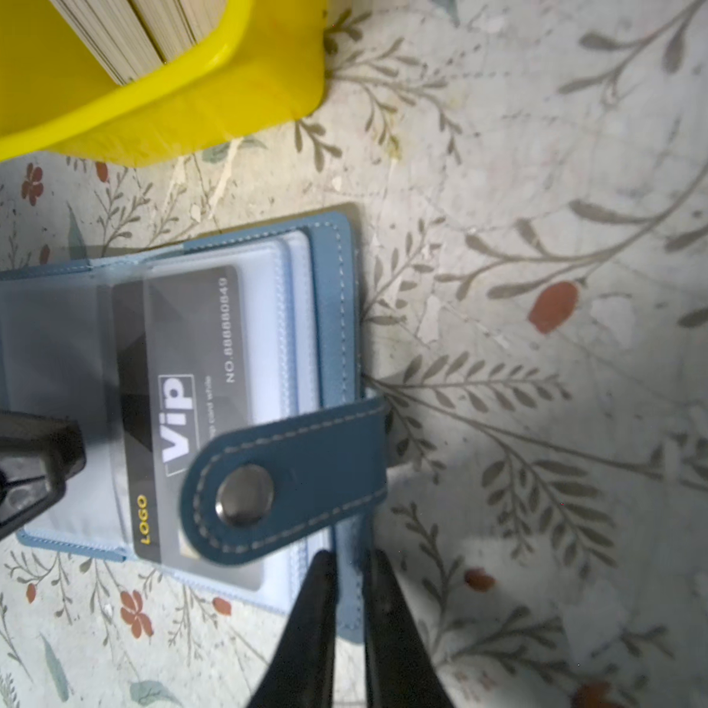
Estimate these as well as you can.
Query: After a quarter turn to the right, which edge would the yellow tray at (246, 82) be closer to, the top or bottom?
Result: Top
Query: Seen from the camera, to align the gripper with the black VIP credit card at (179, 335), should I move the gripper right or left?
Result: Left
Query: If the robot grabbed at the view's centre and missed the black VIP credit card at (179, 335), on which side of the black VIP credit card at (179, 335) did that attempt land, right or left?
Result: Right
